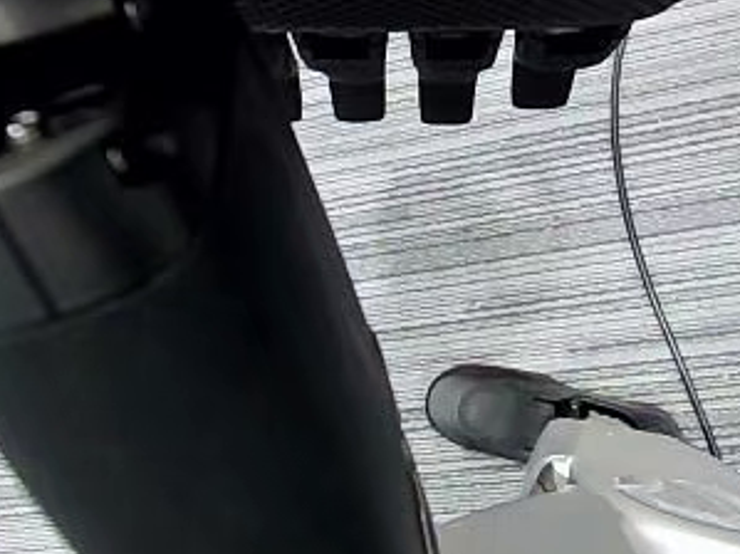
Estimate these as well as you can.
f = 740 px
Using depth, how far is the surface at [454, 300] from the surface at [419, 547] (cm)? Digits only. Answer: 56.6
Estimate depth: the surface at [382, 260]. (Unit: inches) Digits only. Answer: 26.6
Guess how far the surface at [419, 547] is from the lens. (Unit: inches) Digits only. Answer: 3.6
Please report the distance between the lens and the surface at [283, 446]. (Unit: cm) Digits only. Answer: 6.9
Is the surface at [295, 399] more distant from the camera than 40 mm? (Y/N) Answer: Y
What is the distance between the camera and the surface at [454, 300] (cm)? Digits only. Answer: 65.3
